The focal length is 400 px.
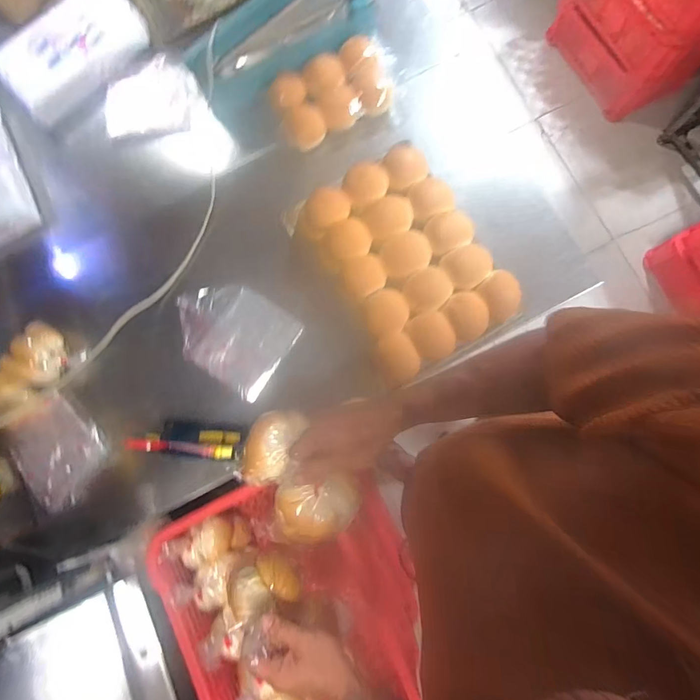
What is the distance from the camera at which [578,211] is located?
151.0 cm

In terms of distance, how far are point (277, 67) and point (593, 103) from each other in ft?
4.485

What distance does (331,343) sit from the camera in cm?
79.5

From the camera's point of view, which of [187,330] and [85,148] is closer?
[187,330]

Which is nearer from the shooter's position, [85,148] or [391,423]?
[391,423]

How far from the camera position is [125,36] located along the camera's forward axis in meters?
0.907

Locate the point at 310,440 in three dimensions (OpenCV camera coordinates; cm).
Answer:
(-4.5, 10.4, 46.9)

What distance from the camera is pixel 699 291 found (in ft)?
4.112

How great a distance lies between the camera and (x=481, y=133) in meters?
1.637

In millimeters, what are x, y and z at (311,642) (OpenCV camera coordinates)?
(-46, 359, 509)

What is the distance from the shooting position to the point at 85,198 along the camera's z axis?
0.937 meters

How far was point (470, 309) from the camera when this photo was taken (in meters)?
0.698

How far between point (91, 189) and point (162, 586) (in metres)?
0.872

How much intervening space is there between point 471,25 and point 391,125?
1260 mm

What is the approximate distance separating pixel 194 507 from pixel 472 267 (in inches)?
29.38

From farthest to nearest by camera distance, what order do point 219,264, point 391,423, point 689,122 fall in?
point 689,122 > point 219,264 > point 391,423

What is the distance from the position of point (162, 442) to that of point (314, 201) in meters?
0.523

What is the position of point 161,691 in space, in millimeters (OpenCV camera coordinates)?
(-337, 612, 759)

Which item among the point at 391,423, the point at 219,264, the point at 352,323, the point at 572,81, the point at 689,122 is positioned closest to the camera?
the point at 391,423

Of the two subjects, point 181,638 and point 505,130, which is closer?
point 181,638

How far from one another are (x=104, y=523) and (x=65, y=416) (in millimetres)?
235

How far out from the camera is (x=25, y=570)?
789 mm

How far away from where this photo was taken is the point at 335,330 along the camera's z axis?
0.790m
